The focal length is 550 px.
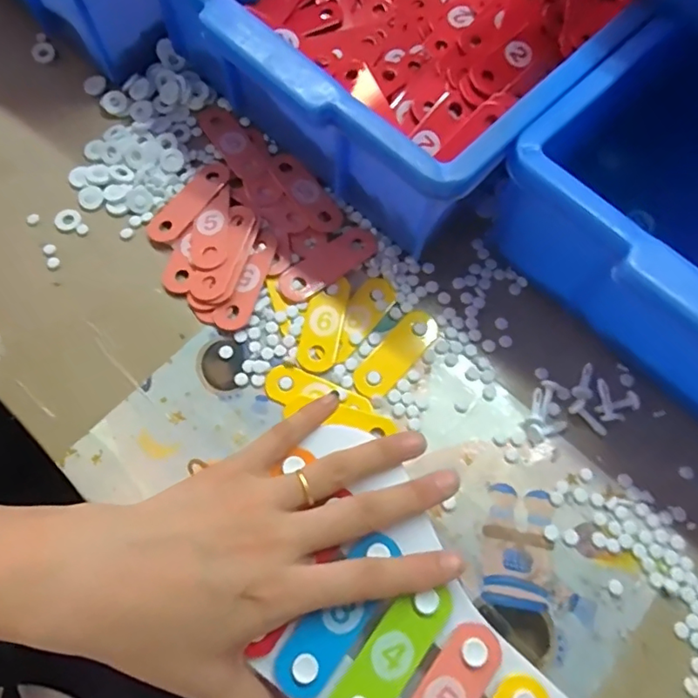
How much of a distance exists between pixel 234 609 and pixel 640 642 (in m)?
0.203

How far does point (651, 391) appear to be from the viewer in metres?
0.326

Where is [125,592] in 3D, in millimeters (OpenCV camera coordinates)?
(-84, 91, 207)

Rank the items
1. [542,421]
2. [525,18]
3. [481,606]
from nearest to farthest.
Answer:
1. [481,606]
2. [542,421]
3. [525,18]

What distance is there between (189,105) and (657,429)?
0.363 metres

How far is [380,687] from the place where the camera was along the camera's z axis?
234 millimetres

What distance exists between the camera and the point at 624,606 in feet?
0.926

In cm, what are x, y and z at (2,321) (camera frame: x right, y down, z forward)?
(-20.6, -1.6, 32.8)

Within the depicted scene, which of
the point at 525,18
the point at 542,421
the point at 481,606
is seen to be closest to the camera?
the point at 481,606

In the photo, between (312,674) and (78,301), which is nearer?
(312,674)

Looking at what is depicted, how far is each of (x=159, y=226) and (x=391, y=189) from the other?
151mm

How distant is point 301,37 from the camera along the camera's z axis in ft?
1.263

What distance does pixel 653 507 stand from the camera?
0.301 metres

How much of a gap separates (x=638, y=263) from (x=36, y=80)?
41.1 cm

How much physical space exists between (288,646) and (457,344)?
0.606 ft

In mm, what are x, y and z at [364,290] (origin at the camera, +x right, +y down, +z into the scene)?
(10, -36, 342)

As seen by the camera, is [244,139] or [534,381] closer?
[534,381]

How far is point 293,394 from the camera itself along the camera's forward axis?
1.040ft

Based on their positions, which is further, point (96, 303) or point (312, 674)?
point (96, 303)

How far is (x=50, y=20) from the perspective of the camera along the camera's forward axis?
380mm

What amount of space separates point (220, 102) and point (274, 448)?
25.9cm

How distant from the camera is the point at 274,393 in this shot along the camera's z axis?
1.043ft

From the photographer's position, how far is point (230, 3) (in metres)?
0.294
